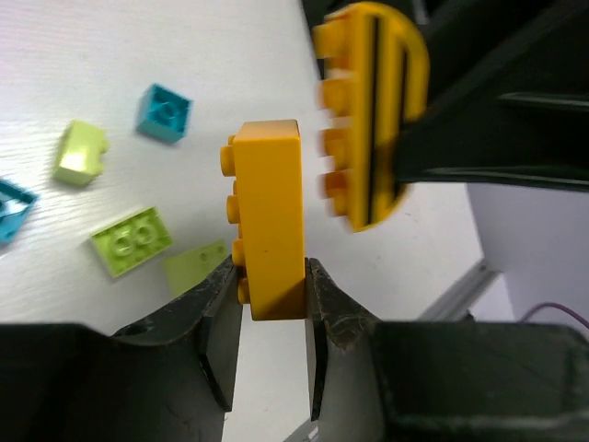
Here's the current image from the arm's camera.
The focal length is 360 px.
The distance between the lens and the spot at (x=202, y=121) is thirty-two centimetres.
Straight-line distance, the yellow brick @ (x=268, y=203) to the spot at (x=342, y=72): four centimetres.
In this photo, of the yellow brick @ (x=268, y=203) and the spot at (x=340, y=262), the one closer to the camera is the yellow brick @ (x=268, y=203).
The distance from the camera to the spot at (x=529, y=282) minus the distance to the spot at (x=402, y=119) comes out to sixty centimetres.
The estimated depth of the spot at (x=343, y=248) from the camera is forty-two centimetres.
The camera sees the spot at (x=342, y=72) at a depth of ten centimetres.
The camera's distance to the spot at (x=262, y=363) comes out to thirty-two centimetres.
